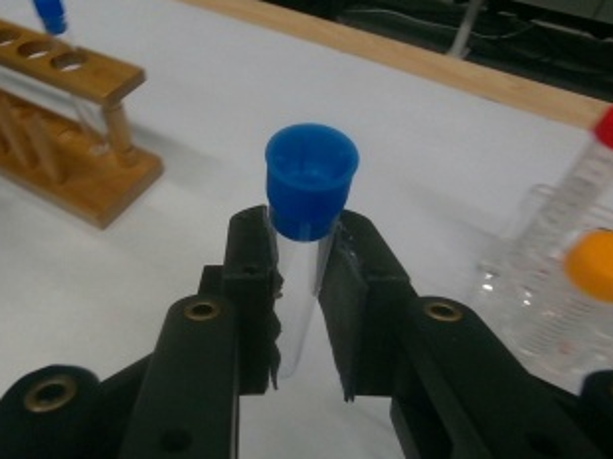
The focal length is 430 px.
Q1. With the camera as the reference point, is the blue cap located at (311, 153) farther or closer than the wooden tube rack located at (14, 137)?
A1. closer

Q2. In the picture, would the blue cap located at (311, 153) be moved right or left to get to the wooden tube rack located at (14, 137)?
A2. left

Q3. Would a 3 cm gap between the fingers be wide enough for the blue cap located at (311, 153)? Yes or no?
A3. yes

